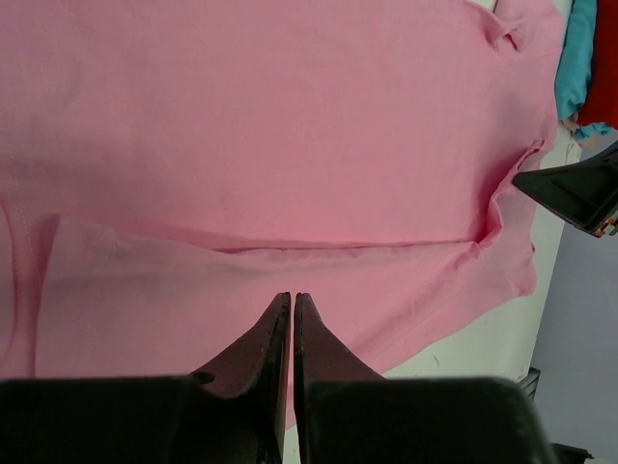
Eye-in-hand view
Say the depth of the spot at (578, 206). about 37.7 centimetres
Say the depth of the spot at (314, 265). about 26.3 centimetres
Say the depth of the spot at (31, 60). about 14.0 centimetres
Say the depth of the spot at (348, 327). about 30.4 centimetres
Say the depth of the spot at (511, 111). about 44.1 centimetres
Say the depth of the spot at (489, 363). about 57.7 centimetres
